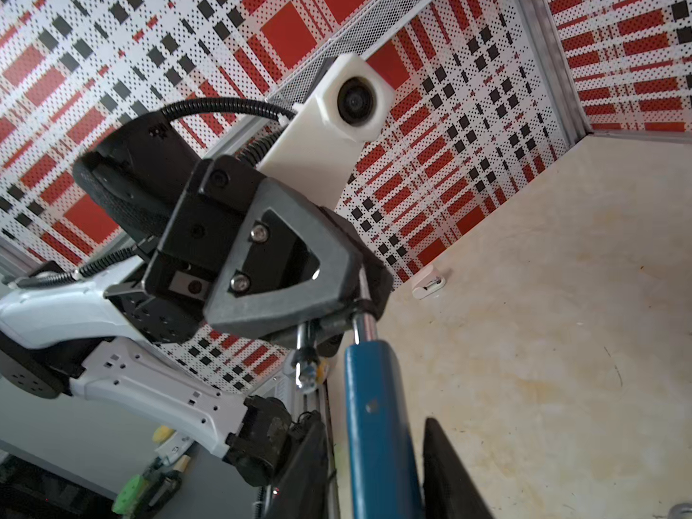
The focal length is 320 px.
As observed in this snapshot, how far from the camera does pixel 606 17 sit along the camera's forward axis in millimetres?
493

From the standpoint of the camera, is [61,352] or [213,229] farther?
[61,352]

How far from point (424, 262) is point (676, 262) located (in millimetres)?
457

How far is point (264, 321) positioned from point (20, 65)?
711 mm

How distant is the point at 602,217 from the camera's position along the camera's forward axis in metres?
0.465

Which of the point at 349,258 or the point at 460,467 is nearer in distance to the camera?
the point at 460,467

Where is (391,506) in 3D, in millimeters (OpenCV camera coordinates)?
(9, 45, 61)

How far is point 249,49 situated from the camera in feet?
1.871

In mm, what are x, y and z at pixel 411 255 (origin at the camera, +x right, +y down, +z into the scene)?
(158, -10, 749)

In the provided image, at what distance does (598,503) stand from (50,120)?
2.894ft

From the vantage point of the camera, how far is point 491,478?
1.087 ft

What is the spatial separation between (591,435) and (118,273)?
0.473 metres

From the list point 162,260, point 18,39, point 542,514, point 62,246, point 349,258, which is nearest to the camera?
point 349,258

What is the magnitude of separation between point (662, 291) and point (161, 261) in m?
0.486

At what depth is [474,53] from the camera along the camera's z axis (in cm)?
61.2

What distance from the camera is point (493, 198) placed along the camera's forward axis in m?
0.725

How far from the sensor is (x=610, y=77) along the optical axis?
0.551 metres

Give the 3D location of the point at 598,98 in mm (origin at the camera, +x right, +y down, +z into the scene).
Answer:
(501, -299, 598)

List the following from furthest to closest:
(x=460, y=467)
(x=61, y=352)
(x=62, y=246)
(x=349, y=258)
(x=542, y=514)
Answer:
1. (x=62, y=246)
2. (x=61, y=352)
3. (x=542, y=514)
4. (x=349, y=258)
5. (x=460, y=467)

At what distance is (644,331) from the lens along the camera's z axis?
1.066ft

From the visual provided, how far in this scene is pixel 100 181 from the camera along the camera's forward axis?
201mm

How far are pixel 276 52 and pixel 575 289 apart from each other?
601 mm

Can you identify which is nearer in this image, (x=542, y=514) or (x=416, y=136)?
(x=542, y=514)
